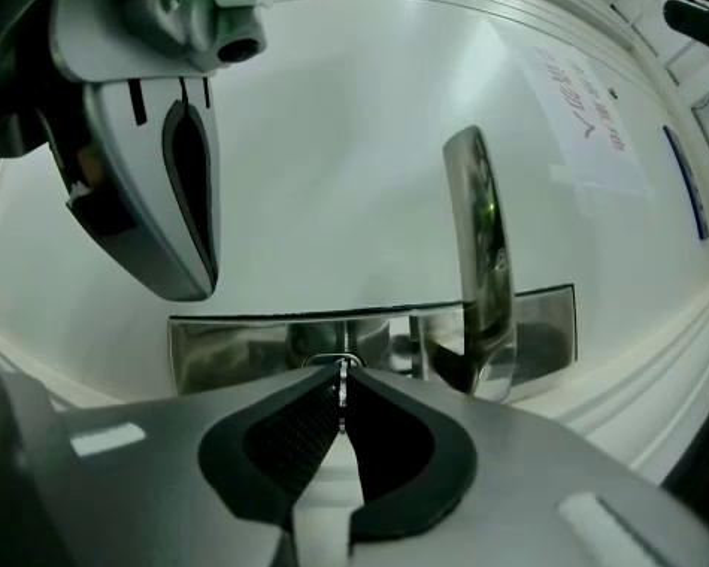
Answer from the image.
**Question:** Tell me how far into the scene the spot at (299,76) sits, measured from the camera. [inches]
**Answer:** 6.4 inches.

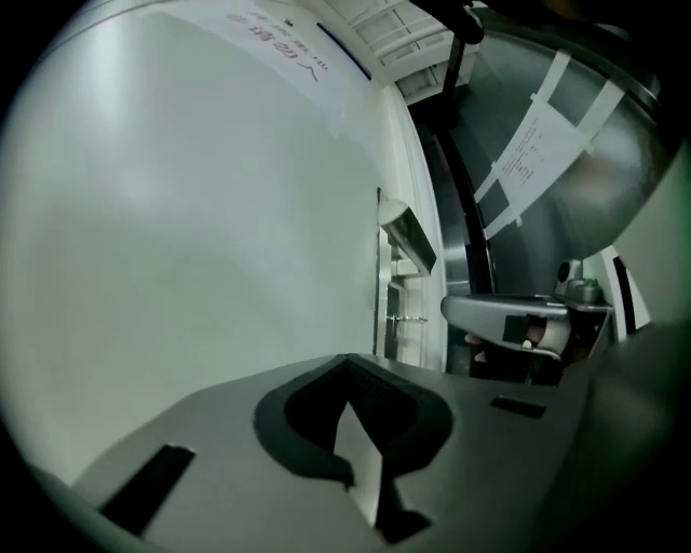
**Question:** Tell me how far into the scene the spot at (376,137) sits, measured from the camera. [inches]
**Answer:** 10.7 inches.

